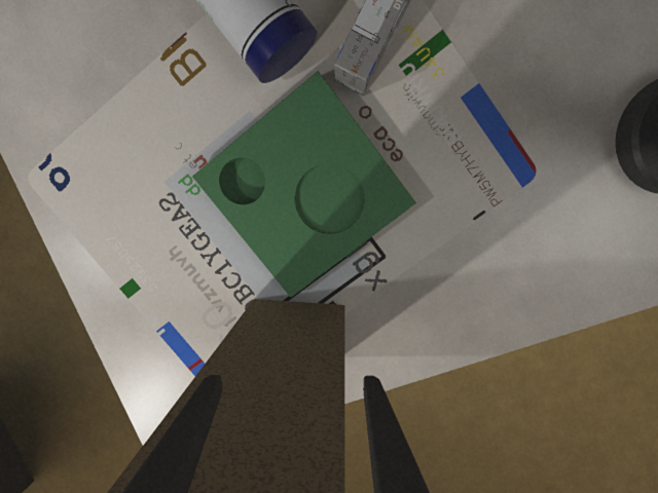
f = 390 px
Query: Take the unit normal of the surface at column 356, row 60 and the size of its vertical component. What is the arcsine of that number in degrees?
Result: 90
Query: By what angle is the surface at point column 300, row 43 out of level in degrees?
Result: 90
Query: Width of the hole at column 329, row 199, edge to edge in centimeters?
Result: 5.4
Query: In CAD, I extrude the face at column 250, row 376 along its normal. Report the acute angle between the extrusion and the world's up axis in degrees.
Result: 90
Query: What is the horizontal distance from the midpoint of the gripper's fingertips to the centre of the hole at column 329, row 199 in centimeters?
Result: 4.2
